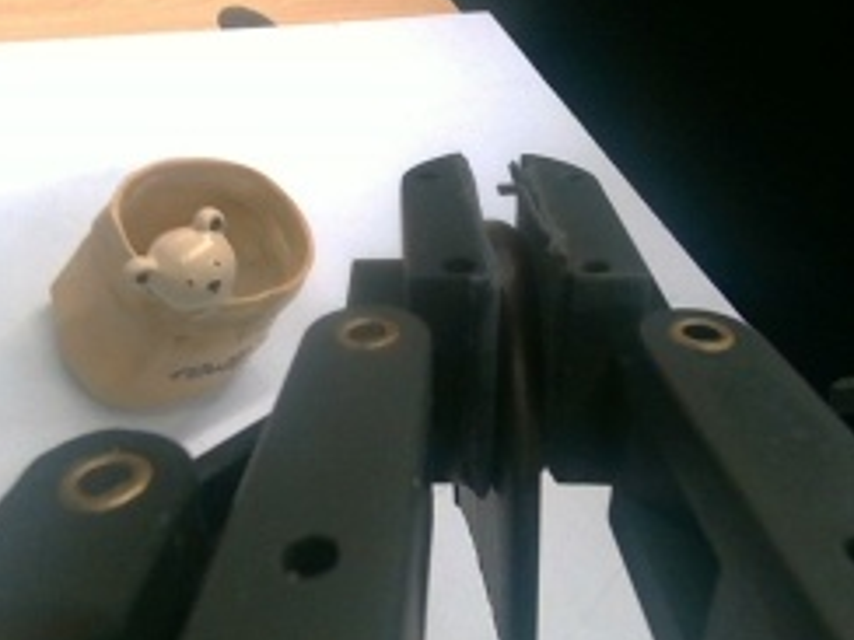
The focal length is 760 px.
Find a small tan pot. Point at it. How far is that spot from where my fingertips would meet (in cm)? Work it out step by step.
Where the fingertips would meet: at (474, 261), depth ~ 10.8 cm
Small tan pot: at (155, 351), depth ~ 27.1 cm
Ahead = object depth - fingertip depth = 27.1 - 10.8 = 16.3 cm
Right of the fingertips ~ -10.7 cm
Down from the fingertips ~ 2.5 cm
Straight-line distance = sqrt(ahead**2 + right**2 + down**2) = sqrt(16.3**2 + (-10.7)**2 + 2.5**2) = 19.7 cm
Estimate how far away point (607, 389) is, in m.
0.089
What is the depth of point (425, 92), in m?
0.548
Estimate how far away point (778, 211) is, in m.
1.173
